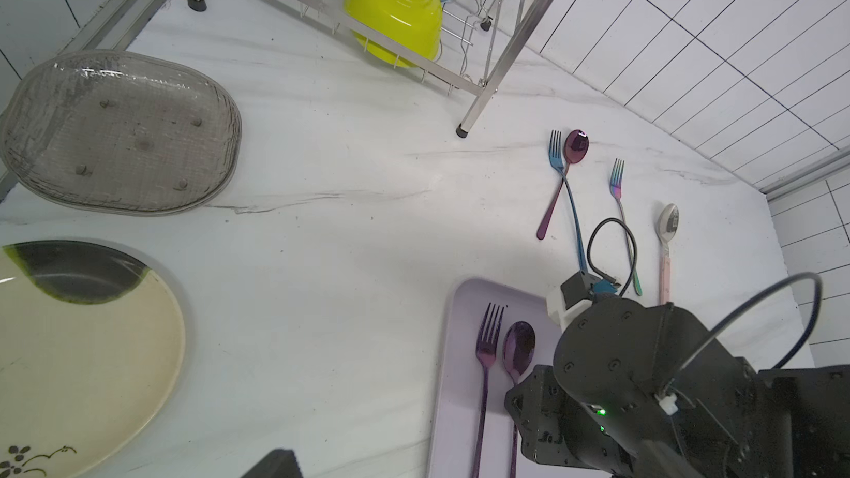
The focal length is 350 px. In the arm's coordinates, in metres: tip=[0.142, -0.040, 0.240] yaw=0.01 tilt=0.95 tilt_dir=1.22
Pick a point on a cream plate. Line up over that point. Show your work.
Cream plate: at (47, 370)
Going straight down, the gripper lands at: (323, 429)
Gap right in the image ≈ -0.179 m
Gap up in the image ≈ 0.036 m
Image right, in the arm's axes = (cos(yaw), sin(yaw)) = (cos(0.01), sin(0.01)) = (1.000, 0.010)
Image up, in the arm's axes = (-sin(yaw), cos(yaw)) = (-0.010, 1.000)
Move = gap right × image right + gap up × image up = -0.179 × (1.000, 0.010) + 0.036 × (-0.010, 1.000) = (-0.179, 0.034) m
New position = tip + move = (0.142, -0.040) + (-0.179, 0.034) = (-0.037, -0.006) m
Distance to move = √((-0.179)² + 0.034²) = 0.182 m
Lined up before the move (within 0.02 m)? 0.182 ≥ 0.02, so no
